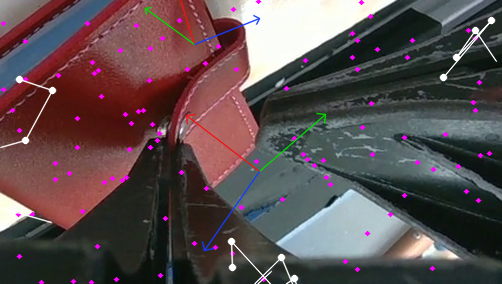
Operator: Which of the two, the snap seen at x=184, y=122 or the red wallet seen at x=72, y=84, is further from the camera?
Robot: snap
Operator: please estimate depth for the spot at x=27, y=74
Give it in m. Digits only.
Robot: 0.107
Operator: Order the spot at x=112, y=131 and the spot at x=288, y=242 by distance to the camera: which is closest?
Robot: spot at x=112, y=131
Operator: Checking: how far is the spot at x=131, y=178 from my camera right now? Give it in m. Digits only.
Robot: 0.108
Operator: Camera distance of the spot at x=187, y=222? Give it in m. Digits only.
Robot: 0.087
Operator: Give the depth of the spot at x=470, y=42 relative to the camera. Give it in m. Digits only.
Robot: 0.116
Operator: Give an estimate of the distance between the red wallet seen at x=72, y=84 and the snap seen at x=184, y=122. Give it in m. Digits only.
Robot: 0.038
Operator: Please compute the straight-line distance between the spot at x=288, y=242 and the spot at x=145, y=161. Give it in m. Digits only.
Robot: 0.235
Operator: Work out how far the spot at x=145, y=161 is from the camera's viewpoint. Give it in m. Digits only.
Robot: 0.121
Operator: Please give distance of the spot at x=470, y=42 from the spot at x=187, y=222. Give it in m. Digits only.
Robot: 0.073
